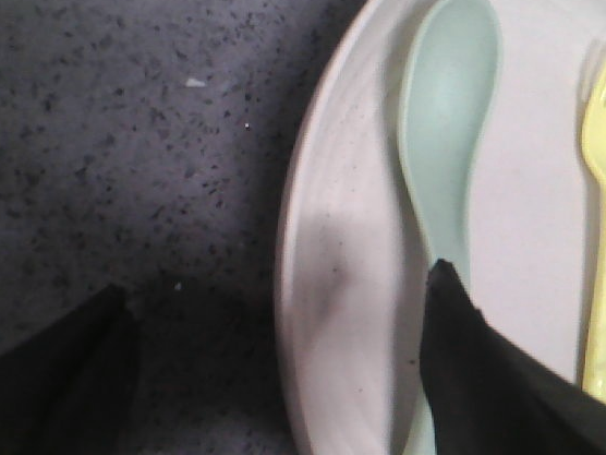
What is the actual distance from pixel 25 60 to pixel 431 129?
112 mm

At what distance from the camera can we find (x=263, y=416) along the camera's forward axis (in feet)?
0.520

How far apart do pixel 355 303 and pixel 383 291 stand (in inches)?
0.48

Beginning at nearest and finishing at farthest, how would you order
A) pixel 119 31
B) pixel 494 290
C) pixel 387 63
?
pixel 119 31, pixel 387 63, pixel 494 290

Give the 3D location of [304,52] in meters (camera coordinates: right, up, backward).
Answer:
(0.000, 0.054, -0.164)

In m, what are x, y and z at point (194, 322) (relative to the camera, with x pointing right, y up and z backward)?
(-0.030, -0.026, -0.147)

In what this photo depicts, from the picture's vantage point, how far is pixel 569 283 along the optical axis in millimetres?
226

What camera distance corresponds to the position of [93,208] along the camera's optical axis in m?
0.133

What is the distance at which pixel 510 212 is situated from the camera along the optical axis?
0.682 ft

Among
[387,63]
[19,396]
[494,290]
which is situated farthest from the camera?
[494,290]

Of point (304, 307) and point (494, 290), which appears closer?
point (304, 307)

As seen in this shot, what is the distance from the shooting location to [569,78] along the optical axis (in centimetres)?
21.7

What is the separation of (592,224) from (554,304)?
38mm

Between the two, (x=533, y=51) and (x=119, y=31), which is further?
(x=533, y=51)

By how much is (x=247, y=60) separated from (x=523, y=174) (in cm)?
11.9

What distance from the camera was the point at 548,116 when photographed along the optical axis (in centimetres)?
21.5

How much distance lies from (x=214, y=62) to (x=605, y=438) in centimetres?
12.5

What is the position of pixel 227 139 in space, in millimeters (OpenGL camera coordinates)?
(-22, 25, -151)

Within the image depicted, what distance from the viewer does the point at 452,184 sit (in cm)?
17.1

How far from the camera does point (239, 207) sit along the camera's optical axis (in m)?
0.153

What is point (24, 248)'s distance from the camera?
12.5 cm

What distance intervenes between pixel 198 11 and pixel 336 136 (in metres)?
0.052

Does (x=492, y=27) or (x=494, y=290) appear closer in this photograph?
(x=492, y=27)
